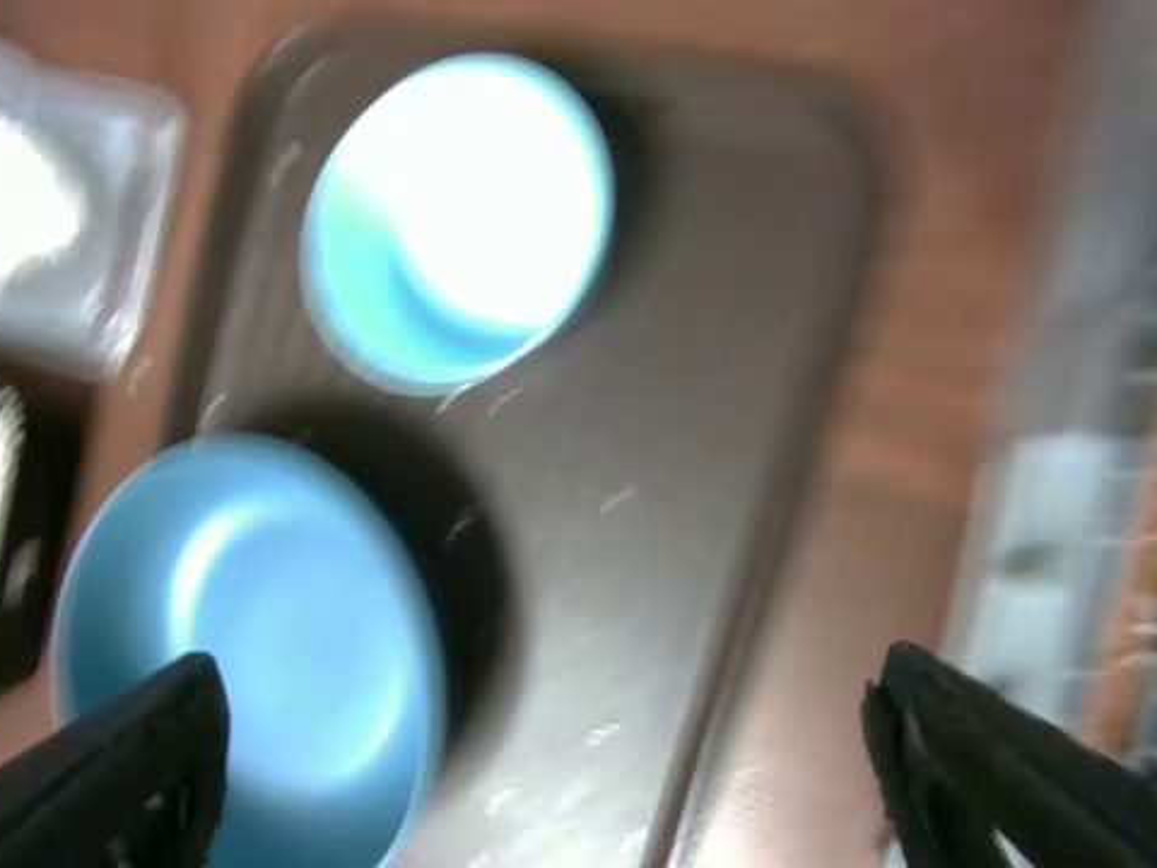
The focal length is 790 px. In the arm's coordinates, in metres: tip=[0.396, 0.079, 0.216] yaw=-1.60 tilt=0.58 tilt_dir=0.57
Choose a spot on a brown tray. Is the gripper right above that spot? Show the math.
Brown tray: at (582, 485)
Spot straight below the gripper: (736, 543)
Error right in the image ≈ -0.063 m
Error up in the image ≈ 0.021 m
Image right, in the arm's axes = (cos(yaw), sin(yaw)) = (cos(-1.60), sin(-1.60)) = (-0.029, -1.000)
Image up, in the arm's axes = (-sin(yaw), cos(yaw)) = (1.000, -0.029)
Move = error right × image right + error up × image up = -0.063 × (-0.029, -1.000) + 0.021 × (1.000, -0.029) = (0.023, 0.062) m
Goal = tip + move = (0.396, 0.079) + (0.023, 0.062) = (0.419, 0.141) m
Length of the move = √(0.023² + 0.062²) = 0.066 m
Lined up (within 0.02 m)? 0.066 ≥ 0.02, so no
